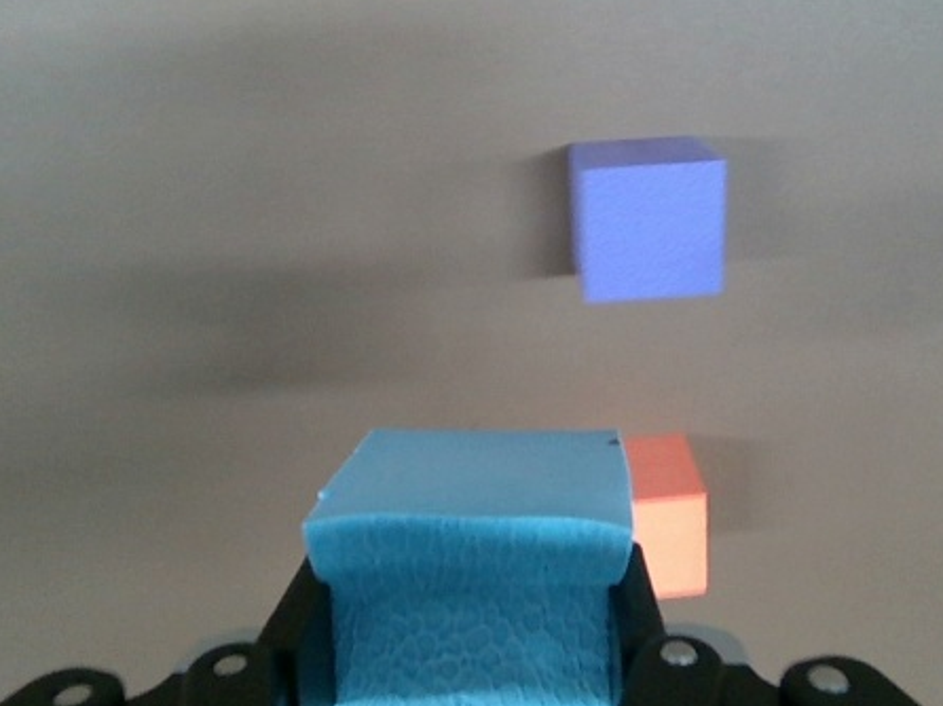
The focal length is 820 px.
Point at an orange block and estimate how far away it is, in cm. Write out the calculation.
Position in the image: (667, 482)
Edge pixels: (662, 435), (680, 597)
Span in the image = sqrt((680 - 662)^2 + (597 - 435)^2) = 163 px
True span: about 8.4 cm
Depth = focal length * true span / span in the image = 820 * 8.4 / 163 = 42.3 cm
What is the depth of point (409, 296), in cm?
42.3
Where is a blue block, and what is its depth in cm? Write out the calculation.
Position in the image: (648, 197)
Edge pixels: (646, 141), (654, 297)
Span in the image = sqrt((654 - 646)^2 + (297 - 141)^2) = 156 px
True span: about 7.1 cm
Depth = focal length * true span / span in the image = 820 * 7.1 / 156 = 37.3 cm
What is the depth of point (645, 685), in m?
0.107
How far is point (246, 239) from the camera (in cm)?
40.8
